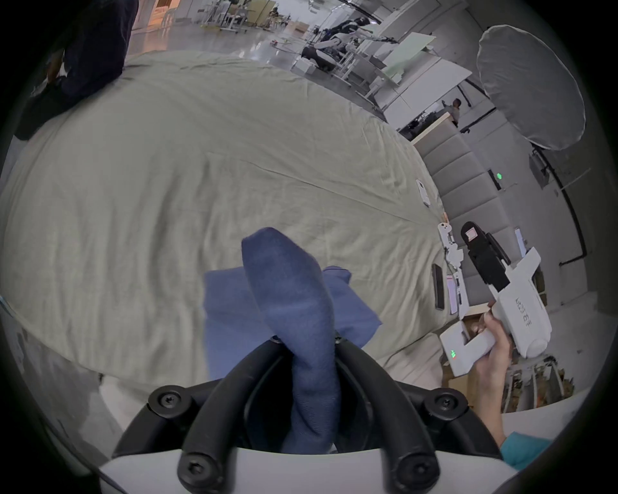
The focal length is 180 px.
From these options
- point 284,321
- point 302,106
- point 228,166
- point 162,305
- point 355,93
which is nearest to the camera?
point 284,321

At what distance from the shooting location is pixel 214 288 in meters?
0.22

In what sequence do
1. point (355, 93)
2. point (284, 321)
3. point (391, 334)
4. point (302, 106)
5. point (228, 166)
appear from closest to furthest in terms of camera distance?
1. point (284, 321)
2. point (228, 166)
3. point (391, 334)
4. point (302, 106)
5. point (355, 93)

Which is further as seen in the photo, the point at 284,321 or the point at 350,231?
the point at 350,231

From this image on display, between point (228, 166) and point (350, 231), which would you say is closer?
point (228, 166)

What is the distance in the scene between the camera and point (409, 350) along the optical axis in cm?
36.9

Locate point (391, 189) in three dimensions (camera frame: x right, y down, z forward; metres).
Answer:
(0.286, -0.204, 0.575)

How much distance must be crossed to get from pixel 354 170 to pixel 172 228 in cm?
47.1

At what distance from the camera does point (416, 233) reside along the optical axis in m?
0.56

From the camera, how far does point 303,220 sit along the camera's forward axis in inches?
13.19

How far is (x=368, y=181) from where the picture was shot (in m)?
0.51

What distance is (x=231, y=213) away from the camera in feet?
0.88

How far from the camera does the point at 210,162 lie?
0.28 meters

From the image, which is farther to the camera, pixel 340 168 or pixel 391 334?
pixel 340 168

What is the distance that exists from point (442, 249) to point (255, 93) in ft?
3.03

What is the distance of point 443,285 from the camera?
561mm

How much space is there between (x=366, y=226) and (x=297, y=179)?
0.635 feet

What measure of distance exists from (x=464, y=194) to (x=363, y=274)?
35.09 inches

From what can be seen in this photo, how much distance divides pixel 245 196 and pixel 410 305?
1.521 feet

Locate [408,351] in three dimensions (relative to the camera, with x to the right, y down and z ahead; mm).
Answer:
(248, 257, 367)

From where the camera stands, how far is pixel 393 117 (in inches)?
96.05

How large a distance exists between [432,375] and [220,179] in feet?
2.14

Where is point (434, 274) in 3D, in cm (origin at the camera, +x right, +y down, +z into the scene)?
(43.9, 9.3, 54.4)
